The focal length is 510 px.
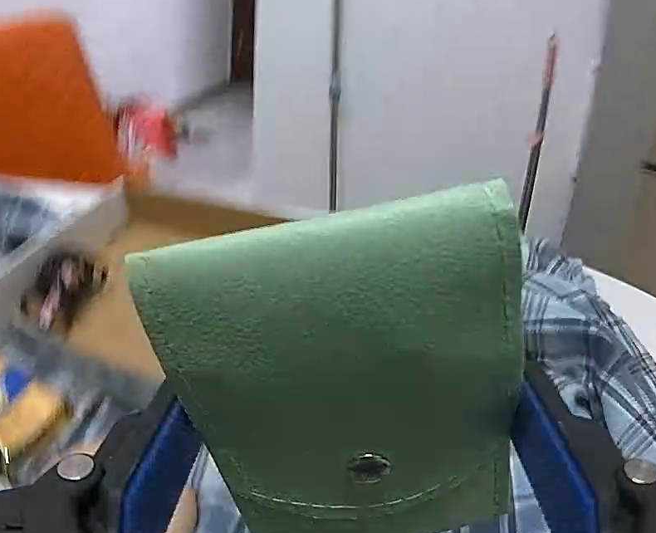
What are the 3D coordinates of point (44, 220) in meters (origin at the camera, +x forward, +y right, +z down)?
(0.388, -0.243, -0.036)

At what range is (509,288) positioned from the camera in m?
0.086

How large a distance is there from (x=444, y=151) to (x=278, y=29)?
1.903ft

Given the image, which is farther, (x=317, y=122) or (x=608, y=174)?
(x=317, y=122)

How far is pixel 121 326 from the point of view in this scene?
332mm

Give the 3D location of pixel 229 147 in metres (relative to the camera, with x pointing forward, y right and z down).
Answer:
(2.843, -0.569, -0.678)

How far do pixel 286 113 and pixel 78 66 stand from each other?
2.151 ft

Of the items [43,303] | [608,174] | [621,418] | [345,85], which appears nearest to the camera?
[621,418]

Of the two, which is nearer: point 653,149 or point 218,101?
point 653,149

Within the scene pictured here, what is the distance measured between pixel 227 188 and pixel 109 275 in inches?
81.55

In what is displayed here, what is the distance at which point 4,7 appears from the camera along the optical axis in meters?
1.651

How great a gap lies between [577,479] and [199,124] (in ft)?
11.056

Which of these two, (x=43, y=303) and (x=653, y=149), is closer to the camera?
(x=43, y=303)

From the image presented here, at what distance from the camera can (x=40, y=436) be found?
22.8 cm

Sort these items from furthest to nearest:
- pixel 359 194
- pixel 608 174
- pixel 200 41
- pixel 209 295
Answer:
pixel 200 41 → pixel 359 194 → pixel 608 174 → pixel 209 295

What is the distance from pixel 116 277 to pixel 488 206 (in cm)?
35.3

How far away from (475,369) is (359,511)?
0.047 m

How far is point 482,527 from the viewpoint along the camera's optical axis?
8.63 inches

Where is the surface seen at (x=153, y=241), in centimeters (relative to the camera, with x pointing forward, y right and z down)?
(42.2, -15.0, -2.0)

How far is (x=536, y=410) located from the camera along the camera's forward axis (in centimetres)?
9.1

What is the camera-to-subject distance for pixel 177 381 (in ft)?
0.306

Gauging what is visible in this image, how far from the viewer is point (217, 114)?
3398 mm

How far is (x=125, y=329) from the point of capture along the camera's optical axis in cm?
33.0
